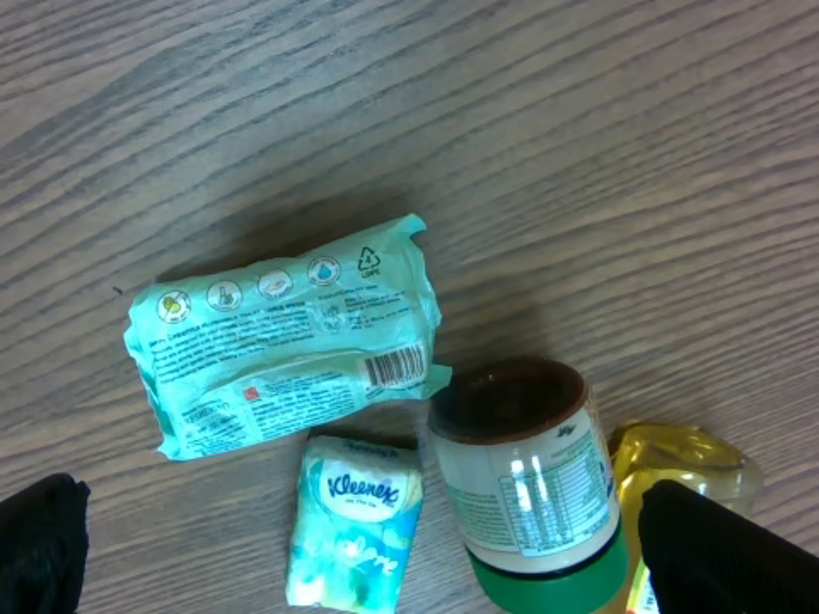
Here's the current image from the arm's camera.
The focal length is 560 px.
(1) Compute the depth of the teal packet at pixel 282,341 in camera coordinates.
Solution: Around 21.6 cm
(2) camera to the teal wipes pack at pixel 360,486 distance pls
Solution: Around 23.1 cm
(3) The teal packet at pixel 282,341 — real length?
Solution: Around 12.0 cm
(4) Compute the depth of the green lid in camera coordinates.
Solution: Around 20.7 cm
